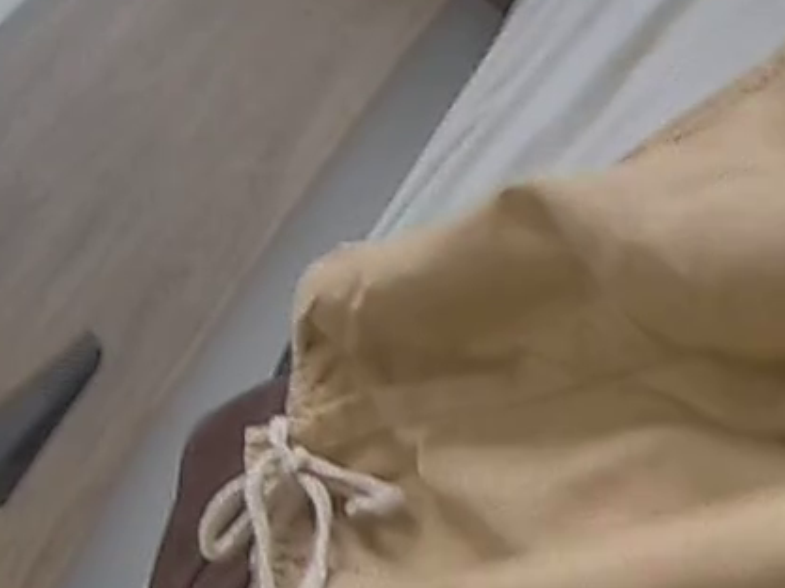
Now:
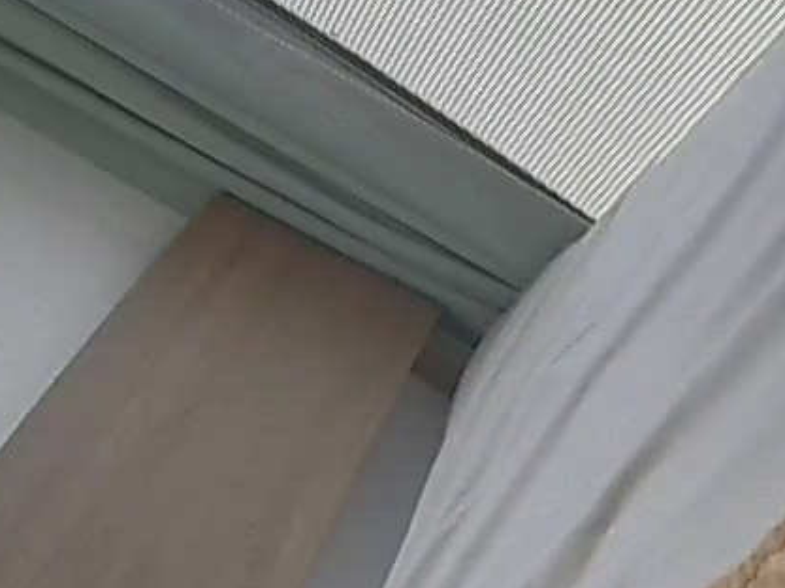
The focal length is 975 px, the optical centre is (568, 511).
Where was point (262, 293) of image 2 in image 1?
out of view
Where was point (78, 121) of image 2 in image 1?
out of view
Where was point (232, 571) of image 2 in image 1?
[246, 156]
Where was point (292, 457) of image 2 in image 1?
[327, 47]
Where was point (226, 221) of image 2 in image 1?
out of view
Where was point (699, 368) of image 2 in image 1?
out of view
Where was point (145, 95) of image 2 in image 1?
out of view
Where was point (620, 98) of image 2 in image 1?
out of view
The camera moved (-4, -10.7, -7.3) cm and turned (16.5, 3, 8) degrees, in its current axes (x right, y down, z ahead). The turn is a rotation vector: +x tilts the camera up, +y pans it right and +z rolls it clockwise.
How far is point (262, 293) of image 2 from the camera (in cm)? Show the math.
In image 1: out of view, so can't triangulate
Estimated depth ≈ 135.3 cm
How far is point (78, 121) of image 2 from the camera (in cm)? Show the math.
In image 1: out of view, so can't triangulate
Estimated depth ≈ 130.9 cm
